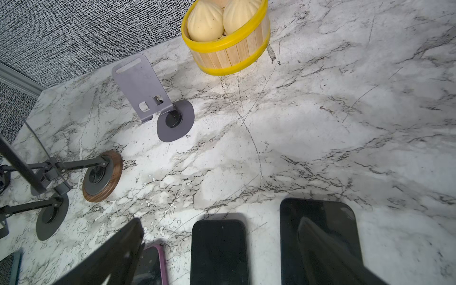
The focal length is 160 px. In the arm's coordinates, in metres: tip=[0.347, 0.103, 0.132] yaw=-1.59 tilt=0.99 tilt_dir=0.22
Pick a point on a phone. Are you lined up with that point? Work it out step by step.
Phone: pixel (219, 263)
Going straight down, the gripper lands at: (255, 229)
Error right in the picture ~ -0.044 m
Error up in the picture ~ -0.033 m
Picture right, in the arm's axes = (cos(yaw), sin(yaw)) = (cos(-1.59), sin(-1.59)) = (-0.019, -1.000)
Picture up, in the arm's axes = (-sin(yaw), cos(yaw)) = (1.000, -0.019)
Move = error right * picture right + error up * picture up = -0.044 * (-0.019, -1.000) + (-0.033) * (1.000, -0.019) = (-0.032, 0.045) m
New position = tip + move = (0.347, 0.103) + (-0.032, 0.045) = (0.315, 0.148) m
Length of the move = sqrt((-0.032)**2 + 0.045**2) = 0.055 m
Lined up (within 0.02 m)? 0.055 >= 0.02, so no
